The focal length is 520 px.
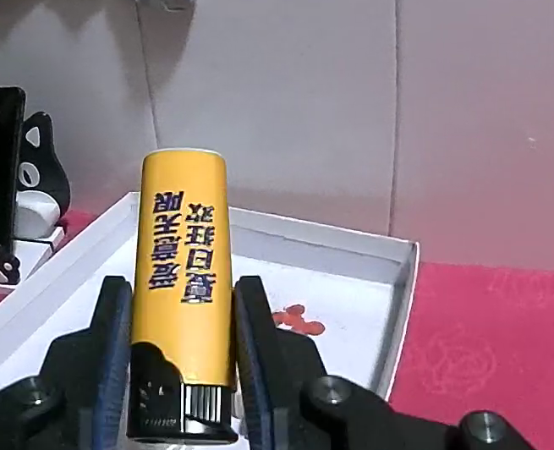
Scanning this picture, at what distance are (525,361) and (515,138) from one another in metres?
0.156

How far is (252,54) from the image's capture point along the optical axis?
368 mm

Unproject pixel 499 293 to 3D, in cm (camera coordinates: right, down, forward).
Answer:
(17.5, 5.7, 38.1)

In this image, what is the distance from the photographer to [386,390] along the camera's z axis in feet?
0.899

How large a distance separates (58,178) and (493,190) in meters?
0.363

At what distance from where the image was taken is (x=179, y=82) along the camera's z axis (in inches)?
15.48

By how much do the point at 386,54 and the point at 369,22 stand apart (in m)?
0.025

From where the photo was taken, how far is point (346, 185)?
0.406 metres

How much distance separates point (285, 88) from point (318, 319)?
16.9 centimetres

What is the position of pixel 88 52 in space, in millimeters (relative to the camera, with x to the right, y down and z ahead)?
(-155, -143, 397)

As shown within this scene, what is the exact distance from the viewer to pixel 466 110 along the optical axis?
350mm

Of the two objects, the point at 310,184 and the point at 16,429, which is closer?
the point at 16,429

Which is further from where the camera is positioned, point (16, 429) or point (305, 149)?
point (305, 149)

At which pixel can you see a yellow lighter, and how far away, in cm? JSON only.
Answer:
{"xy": [182, 277], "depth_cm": 12.1}

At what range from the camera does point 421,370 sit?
1.078 ft

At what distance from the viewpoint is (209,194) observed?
0.444ft

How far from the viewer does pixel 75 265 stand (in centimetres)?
39.1

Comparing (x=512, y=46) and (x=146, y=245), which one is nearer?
(x=146, y=245)
